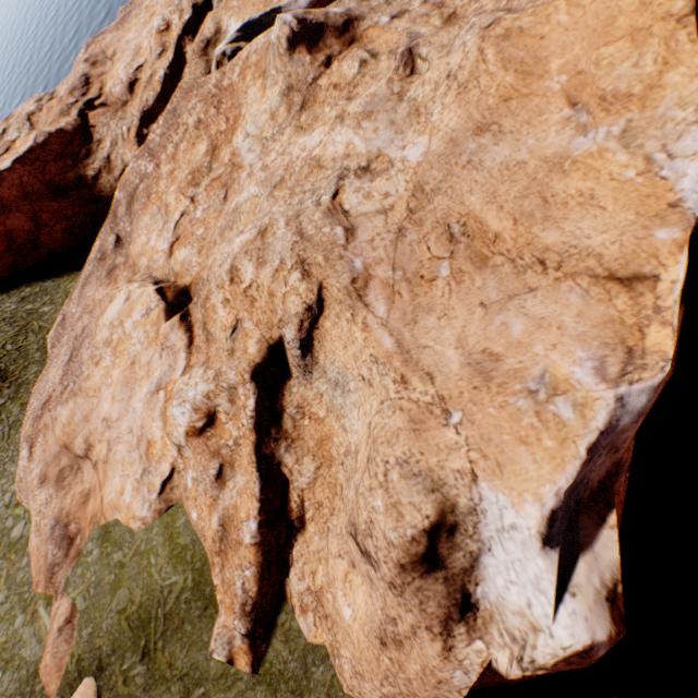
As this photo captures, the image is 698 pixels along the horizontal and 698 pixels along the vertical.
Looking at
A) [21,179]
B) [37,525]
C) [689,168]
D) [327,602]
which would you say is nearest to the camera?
[689,168]

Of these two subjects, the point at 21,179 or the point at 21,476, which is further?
the point at 21,179

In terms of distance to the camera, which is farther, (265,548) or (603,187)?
(265,548)

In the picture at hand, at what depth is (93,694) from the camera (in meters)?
14.2

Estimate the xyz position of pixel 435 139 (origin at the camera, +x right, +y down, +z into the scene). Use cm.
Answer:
(376, -910, 1512)

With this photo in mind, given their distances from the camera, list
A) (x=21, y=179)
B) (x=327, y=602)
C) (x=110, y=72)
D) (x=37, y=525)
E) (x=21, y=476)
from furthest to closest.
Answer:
(x=110, y=72)
(x=21, y=179)
(x=21, y=476)
(x=37, y=525)
(x=327, y=602)

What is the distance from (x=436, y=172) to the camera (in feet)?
48.4

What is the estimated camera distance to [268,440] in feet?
48.3

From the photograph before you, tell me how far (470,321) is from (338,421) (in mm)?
6327

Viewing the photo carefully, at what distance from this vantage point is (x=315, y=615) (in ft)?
44.8

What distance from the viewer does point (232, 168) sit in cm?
2383

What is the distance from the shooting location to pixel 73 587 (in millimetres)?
16516

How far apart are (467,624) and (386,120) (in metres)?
20.4

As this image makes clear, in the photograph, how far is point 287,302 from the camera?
15.0m

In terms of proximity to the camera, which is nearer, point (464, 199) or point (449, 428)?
point (449, 428)

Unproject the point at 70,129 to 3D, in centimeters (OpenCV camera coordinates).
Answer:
(-2942, -2320, 3684)

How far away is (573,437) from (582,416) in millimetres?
690

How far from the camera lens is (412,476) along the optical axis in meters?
10.4

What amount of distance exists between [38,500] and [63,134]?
3715 cm

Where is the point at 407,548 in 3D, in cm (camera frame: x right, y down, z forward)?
(170, 580, 1016)

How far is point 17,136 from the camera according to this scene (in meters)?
45.6

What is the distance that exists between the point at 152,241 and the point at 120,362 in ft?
31.9

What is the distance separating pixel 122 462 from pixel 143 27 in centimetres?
5174
